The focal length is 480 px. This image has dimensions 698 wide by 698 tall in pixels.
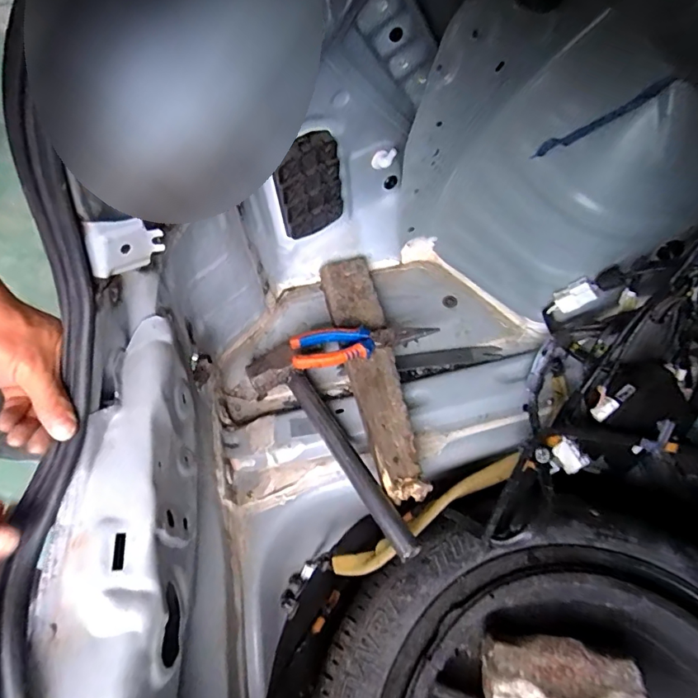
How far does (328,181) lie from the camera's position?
0.675 metres

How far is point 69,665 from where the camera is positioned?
0.346 meters

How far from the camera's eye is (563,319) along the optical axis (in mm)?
638

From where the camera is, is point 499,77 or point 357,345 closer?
point 499,77

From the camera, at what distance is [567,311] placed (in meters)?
0.608

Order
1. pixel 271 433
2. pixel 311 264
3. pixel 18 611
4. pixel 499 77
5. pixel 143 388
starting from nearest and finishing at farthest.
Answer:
pixel 18 611, pixel 143 388, pixel 499 77, pixel 271 433, pixel 311 264

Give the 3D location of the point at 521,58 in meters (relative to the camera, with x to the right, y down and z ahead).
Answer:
(0.179, -0.301, 0.499)

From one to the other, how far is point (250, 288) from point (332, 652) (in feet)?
1.465

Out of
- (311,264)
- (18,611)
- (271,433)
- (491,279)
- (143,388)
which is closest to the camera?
(18,611)

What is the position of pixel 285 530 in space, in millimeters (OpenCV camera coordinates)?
(-87, 249, 666)

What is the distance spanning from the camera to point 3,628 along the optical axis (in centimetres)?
34.7

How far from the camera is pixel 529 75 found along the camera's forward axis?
51.2 cm

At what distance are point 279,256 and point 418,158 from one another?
258mm

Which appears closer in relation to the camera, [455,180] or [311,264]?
[455,180]

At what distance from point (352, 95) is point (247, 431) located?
0.448m

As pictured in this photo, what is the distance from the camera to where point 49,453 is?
1.276 feet

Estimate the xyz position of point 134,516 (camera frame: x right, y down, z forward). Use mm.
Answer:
(-174, 135, 394)

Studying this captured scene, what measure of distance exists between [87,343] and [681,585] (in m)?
0.634

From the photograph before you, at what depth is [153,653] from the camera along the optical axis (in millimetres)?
370

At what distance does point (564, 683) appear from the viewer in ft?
1.626

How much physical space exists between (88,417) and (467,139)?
0.510m

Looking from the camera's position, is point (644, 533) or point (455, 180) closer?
point (644, 533)

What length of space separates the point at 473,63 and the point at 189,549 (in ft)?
1.864
